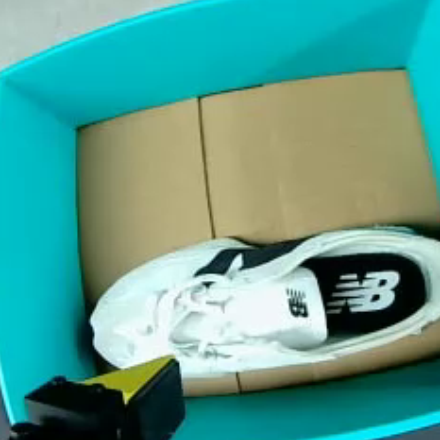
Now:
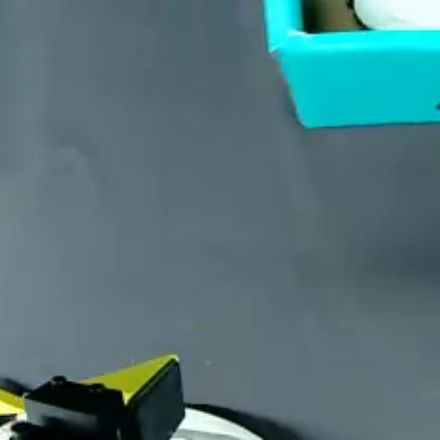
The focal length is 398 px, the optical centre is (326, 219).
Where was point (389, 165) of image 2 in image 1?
hidden
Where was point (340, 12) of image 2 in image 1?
hidden
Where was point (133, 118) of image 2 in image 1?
hidden
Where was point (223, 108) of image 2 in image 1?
hidden
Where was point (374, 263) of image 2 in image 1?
out of view
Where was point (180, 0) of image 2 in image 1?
hidden
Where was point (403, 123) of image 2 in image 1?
hidden
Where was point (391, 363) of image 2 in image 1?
out of view
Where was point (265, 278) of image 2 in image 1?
out of view
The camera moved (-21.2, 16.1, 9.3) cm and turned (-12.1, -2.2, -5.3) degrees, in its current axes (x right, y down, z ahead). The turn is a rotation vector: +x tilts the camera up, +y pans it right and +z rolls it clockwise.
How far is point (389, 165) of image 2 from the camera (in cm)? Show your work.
Match in image 1: hidden, so can't triangulate
Depth ≈ 26.9 cm
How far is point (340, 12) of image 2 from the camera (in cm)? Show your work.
Match in image 1: hidden, so can't triangulate
Depth ≈ 25.9 cm
